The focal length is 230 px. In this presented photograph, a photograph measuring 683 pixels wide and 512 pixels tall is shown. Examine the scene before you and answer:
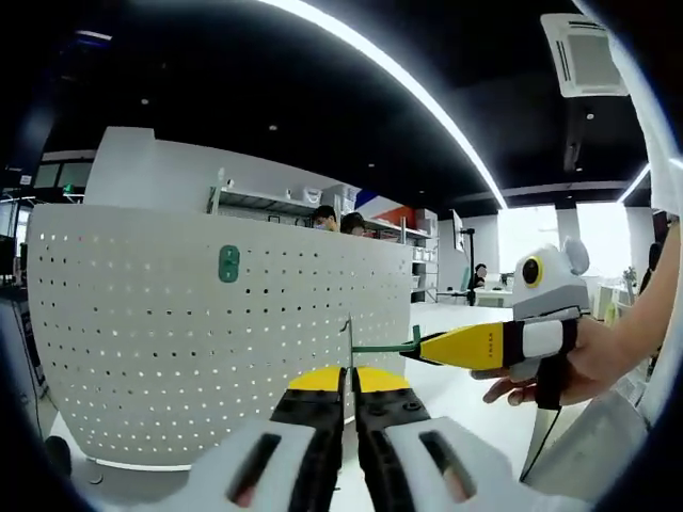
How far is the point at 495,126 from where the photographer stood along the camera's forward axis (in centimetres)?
212.7

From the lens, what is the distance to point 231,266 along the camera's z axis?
248 mm

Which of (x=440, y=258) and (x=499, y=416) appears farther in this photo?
(x=440, y=258)

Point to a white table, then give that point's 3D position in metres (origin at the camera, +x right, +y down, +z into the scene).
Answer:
(475, 399), at (0.315, 0.337, 0.402)

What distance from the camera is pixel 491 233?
15.935 feet

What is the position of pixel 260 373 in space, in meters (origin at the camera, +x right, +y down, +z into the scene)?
(-0.116, 0.156, 0.267)

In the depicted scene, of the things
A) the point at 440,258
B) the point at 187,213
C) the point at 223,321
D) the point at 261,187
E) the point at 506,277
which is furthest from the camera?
the point at 440,258

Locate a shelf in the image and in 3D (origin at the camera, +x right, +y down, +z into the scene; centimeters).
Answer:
[279,203], at (-77.1, -66.5, 250.4)

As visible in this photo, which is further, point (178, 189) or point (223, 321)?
point (178, 189)

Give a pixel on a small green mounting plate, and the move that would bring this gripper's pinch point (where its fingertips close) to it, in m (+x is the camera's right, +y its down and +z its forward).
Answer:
(228, 265), offset (-0.137, -0.045, 0.122)

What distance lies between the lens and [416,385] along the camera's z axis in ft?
1.715

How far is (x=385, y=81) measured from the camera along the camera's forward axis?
170.1 centimetres

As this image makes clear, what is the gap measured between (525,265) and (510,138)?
11.738 feet

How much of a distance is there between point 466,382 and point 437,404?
15.3 cm

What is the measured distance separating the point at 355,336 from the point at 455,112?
287.2 centimetres

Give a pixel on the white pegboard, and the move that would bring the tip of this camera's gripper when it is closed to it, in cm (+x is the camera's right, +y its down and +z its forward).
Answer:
(159,341), offset (-21.0, 4.3, 5.6)

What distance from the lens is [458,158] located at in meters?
3.078

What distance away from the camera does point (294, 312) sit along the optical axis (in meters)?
0.306

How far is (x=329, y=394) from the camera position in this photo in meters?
0.077

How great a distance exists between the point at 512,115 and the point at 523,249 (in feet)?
11.868

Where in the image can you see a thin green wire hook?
[382,349]

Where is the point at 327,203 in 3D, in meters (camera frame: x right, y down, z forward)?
(-0.244, -0.771, 2.991)
